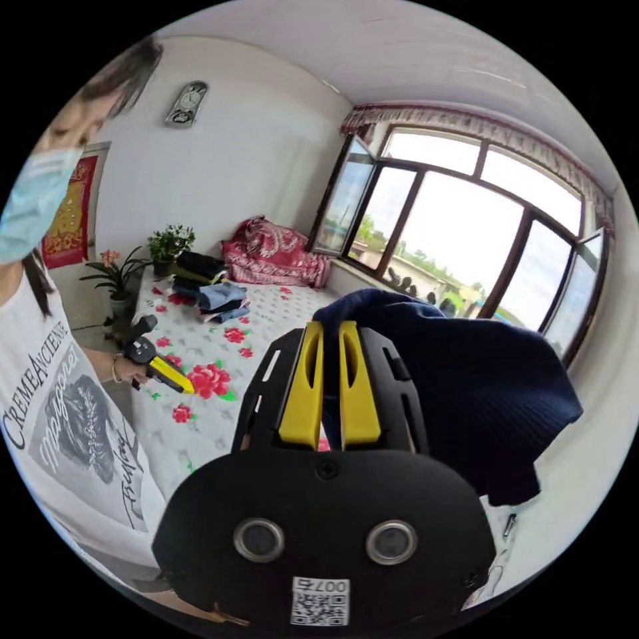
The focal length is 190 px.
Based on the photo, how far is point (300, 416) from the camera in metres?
0.07

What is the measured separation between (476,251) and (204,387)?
2.28m

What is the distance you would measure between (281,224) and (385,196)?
1.25m

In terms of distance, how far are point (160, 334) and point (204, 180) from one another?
4.700 feet

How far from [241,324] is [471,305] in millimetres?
1990

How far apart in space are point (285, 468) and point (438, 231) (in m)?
2.16

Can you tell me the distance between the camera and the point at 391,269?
1.95m

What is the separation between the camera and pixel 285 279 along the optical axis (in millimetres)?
1834

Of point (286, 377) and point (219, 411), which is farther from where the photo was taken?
point (219, 411)

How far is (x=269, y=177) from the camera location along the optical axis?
4.895ft

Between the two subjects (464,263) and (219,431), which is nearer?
(219,431)

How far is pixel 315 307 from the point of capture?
1.67m

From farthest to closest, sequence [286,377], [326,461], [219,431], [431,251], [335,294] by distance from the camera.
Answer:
[335,294] → [431,251] → [219,431] → [286,377] → [326,461]

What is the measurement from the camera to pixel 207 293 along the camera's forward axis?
3.010 ft

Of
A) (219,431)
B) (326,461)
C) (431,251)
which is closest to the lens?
(326,461)

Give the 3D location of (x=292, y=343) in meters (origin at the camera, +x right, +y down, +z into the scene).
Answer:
(-0.015, 0.009, 0.097)

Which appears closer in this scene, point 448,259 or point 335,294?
point 448,259

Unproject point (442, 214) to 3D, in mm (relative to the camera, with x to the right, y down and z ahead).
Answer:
(1246, -1136, 1450)

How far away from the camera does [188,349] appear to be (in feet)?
2.43

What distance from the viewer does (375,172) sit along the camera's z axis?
1.75 meters

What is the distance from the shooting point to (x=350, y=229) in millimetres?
2114

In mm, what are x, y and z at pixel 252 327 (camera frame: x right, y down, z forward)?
(-415, 4, 1091)

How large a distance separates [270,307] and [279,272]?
0.56 m
